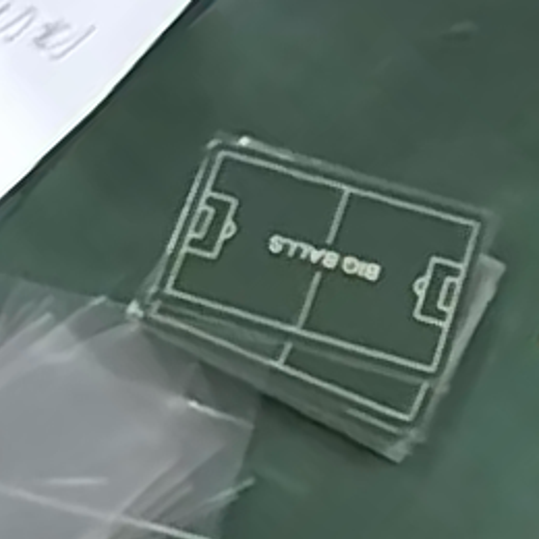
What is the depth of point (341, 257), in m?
0.34
